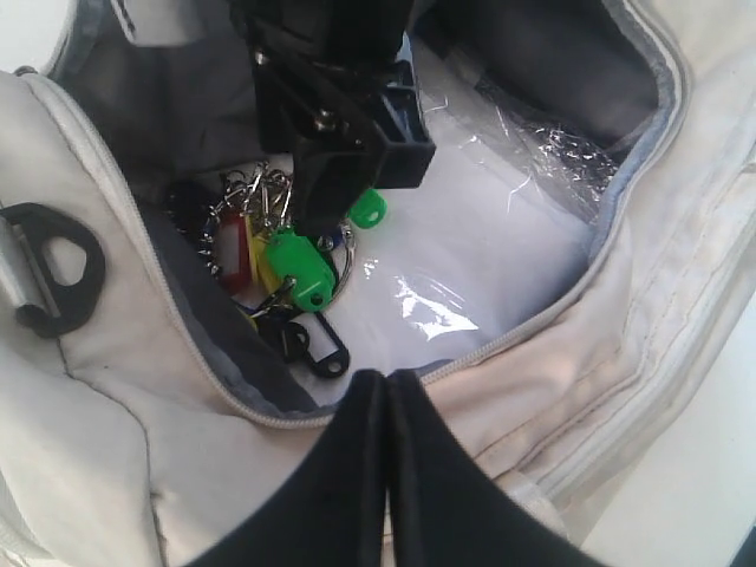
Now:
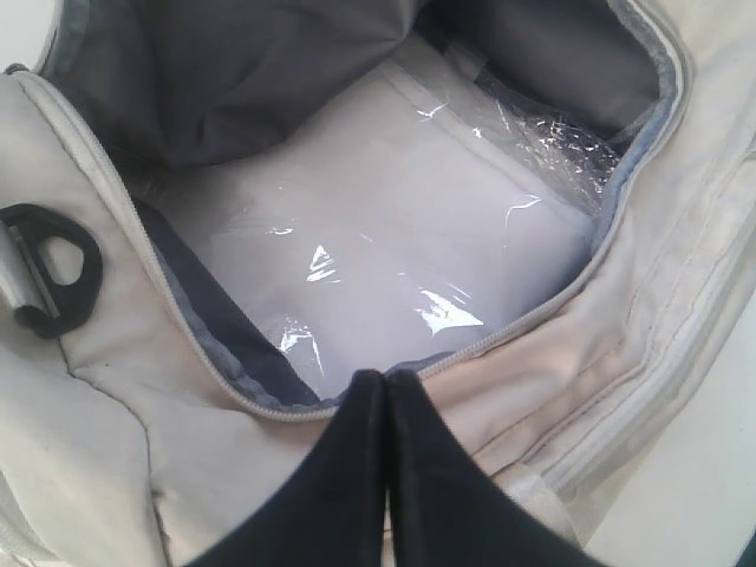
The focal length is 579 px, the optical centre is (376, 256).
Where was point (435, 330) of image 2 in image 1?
[431, 335]
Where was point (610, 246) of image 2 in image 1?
[607, 255]
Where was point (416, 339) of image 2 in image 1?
[412, 345]
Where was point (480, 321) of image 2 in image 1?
[476, 326]
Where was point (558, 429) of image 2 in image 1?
[553, 436]
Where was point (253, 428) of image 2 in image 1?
[251, 434]
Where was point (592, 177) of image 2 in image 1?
[590, 185]
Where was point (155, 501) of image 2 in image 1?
[153, 502]
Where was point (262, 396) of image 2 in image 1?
[260, 403]
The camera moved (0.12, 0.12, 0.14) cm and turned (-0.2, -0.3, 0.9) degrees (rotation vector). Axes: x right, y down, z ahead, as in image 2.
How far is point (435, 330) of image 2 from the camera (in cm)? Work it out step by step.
Match in image 1: (431, 335)
Lens distortion: small
Corrected for the turn = (431, 335) rotated by (0.2, 0.3, -0.9) degrees = (435, 332)
Disparity in y = 332 - 330 = 2 px, too small to triangulate
Depth ~ 30.8 cm
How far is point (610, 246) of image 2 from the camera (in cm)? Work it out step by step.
Match in image 1: (607, 255)
Lens distortion: small
Corrected for the turn = (607, 255) rotated by (0.2, 0.3, -0.9) degrees = (610, 249)
Disparity in y = 249 - 246 = 3 px, too small to triangulate
Depth ~ 25.0 cm
